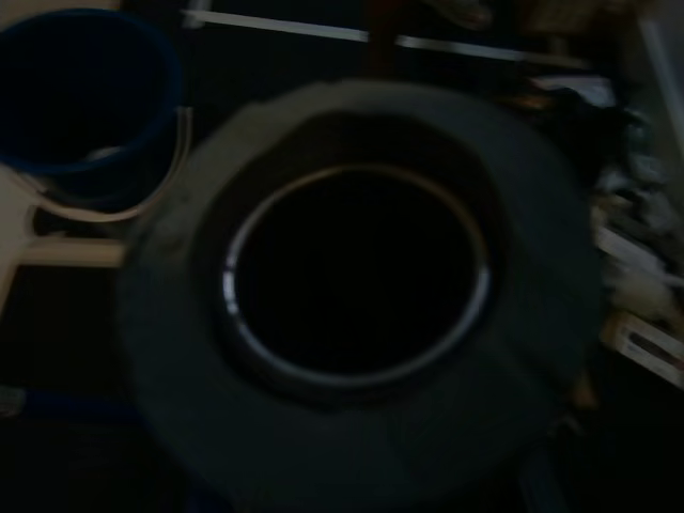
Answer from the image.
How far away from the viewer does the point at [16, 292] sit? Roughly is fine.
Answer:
703 mm
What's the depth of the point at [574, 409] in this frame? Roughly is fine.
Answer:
666 mm
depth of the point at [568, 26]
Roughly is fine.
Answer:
1018 mm
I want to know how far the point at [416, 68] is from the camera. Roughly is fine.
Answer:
963 mm
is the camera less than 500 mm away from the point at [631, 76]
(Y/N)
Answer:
N
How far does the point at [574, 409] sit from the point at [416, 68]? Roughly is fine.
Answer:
744 mm
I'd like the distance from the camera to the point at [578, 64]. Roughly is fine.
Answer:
1009 mm
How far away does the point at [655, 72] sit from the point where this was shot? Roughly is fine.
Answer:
898 mm
